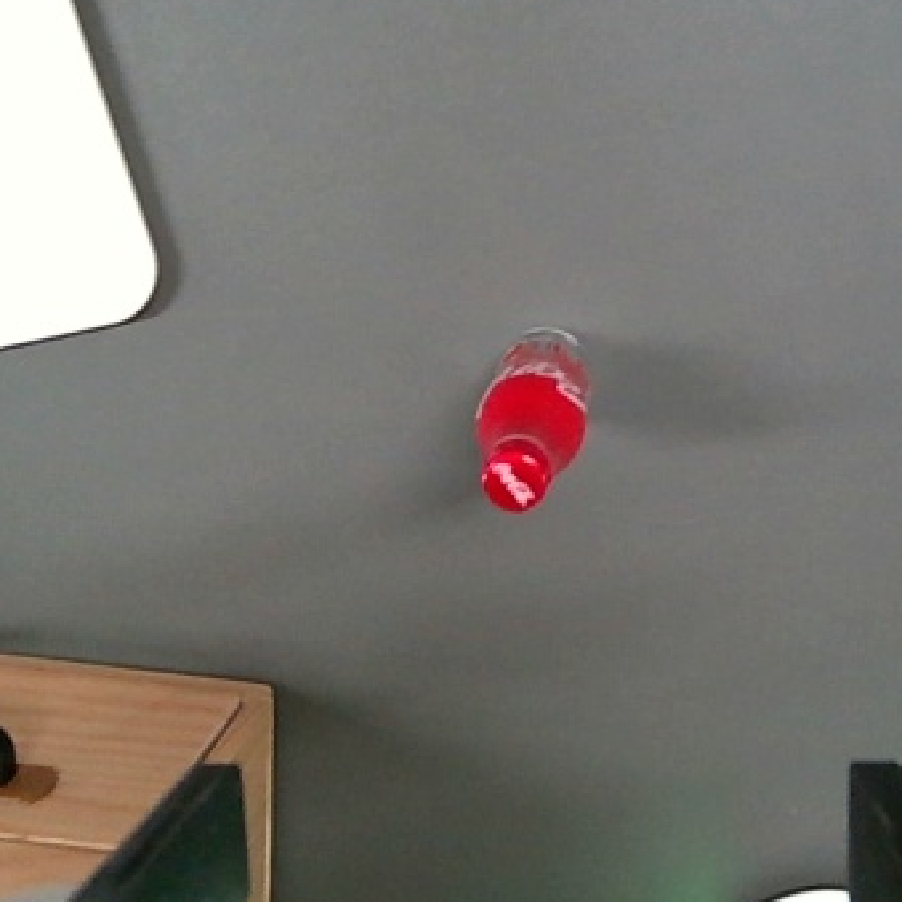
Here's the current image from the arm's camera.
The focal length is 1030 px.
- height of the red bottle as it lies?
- about 15.5 cm
